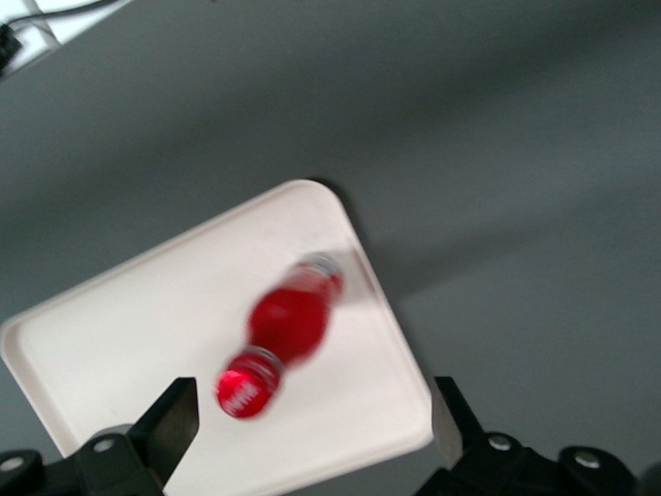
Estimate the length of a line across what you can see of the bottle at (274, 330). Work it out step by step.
Real span ≈ 4.1 cm
Edge pixels: (252, 311), (305, 359)
Span in the image = √((305 - 252)² + (359 - 311)²) = 72 px
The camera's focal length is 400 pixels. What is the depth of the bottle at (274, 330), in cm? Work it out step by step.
Depth = focal length · real span / span in the image = 400 · 4.1 / 72 = 22.8 cm
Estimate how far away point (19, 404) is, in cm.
39.8
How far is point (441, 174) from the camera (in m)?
0.325
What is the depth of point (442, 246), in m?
0.336
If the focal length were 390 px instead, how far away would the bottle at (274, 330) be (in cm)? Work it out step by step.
Depth = focal length · real span / span in the image = 390 · 4.1 / 72 = 22.2 cm
